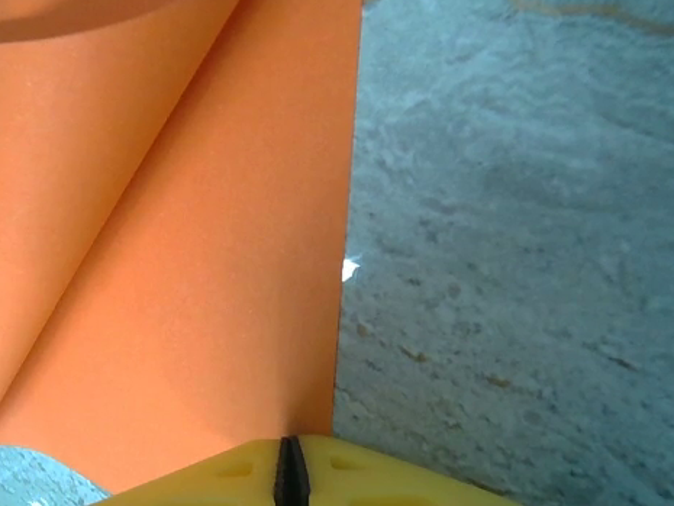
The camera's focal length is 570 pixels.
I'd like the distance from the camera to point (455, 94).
Approximately 6.3 centimeters.
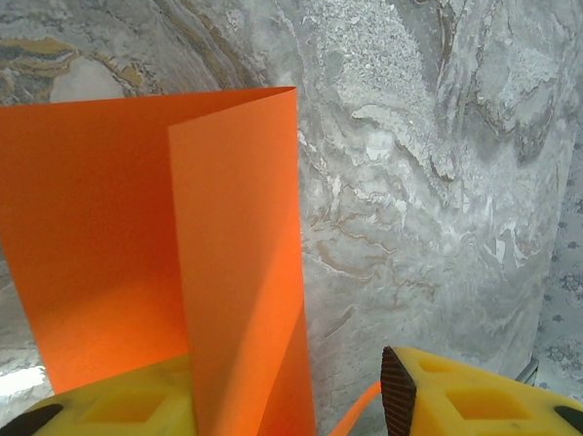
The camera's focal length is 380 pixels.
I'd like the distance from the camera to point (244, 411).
Approximately 9.7 centimeters.
